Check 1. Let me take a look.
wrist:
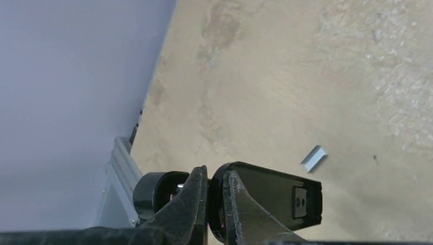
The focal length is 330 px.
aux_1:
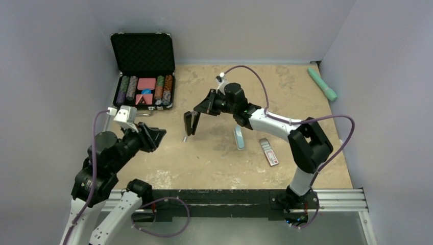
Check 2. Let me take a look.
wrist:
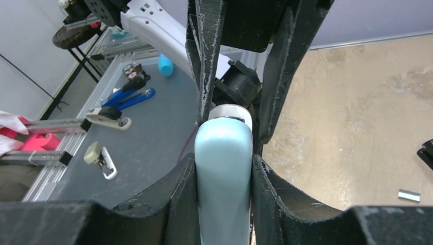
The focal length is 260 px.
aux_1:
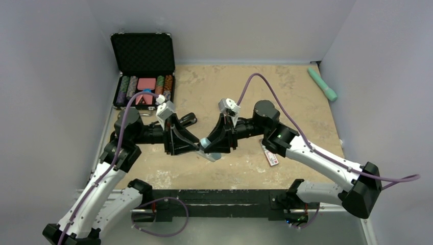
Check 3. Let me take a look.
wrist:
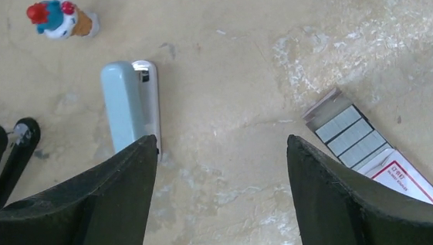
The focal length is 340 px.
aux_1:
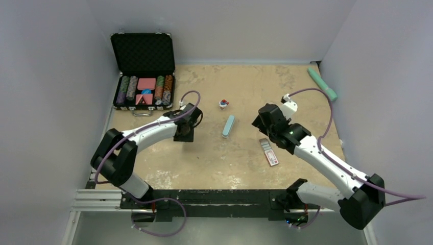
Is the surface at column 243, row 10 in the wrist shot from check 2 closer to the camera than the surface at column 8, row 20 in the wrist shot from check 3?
Yes
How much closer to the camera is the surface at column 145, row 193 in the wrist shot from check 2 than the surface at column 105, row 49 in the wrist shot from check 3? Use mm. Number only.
269
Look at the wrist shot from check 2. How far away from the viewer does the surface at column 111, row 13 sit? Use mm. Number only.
425
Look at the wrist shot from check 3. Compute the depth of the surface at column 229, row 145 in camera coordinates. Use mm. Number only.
314
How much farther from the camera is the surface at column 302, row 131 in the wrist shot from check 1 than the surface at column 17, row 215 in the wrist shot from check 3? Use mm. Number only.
263
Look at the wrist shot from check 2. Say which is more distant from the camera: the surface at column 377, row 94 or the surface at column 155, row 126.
surface at column 155, row 126
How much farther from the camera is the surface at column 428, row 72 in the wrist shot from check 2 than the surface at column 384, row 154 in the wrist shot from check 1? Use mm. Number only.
214
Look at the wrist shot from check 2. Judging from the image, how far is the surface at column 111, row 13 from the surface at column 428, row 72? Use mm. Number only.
593
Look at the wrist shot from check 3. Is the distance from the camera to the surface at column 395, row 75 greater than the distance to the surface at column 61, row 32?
No
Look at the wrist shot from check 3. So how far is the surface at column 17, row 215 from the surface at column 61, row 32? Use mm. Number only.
291
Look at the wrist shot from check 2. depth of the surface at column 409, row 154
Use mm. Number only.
399
